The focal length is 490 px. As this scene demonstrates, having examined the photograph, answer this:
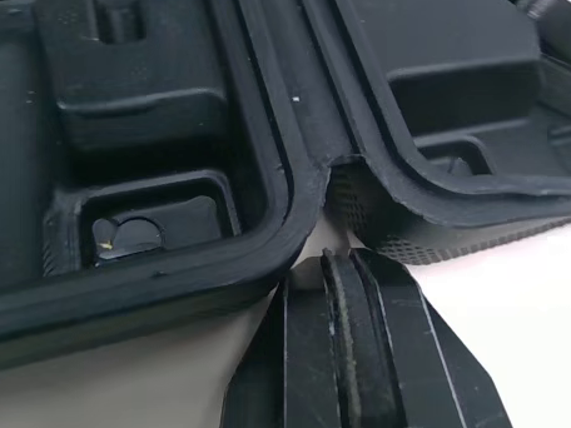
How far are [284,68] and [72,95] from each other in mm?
37

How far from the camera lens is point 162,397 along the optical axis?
86 millimetres

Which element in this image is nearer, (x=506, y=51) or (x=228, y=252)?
(x=228, y=252)

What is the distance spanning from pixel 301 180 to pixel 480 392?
3.7 cm

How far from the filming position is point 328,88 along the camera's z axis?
0.084 meters

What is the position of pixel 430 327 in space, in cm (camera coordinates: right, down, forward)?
(2.0, 1.6, 6.7)

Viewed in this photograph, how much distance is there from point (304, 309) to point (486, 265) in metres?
0.053

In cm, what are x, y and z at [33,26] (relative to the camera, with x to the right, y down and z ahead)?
(-5.1, -3.8, 10.1)

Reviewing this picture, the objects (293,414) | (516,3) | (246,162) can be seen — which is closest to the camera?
(293,414)

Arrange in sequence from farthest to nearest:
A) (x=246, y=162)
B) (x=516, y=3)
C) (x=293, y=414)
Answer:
1. (x=516, y=3)
2. (x=246, y=162)
3. (x=293, y=414)

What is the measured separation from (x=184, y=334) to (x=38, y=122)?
4.7 centimetres

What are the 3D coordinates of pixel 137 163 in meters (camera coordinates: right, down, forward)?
(-0.027, -0.009, 0.092)

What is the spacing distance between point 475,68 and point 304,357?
6.7cm

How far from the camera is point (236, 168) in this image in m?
0.087

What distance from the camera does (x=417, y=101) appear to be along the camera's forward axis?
9.5 centimetres

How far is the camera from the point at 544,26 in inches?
4.17

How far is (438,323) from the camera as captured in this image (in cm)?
6.9

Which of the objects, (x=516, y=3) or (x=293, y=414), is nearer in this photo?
(x=293, y=414)

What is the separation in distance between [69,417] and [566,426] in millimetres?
91

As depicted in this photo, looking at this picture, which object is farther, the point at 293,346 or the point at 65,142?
the point at 65,142

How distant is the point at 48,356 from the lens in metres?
0.069

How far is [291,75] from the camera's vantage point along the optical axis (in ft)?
0.277

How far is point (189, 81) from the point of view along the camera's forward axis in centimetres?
8.7
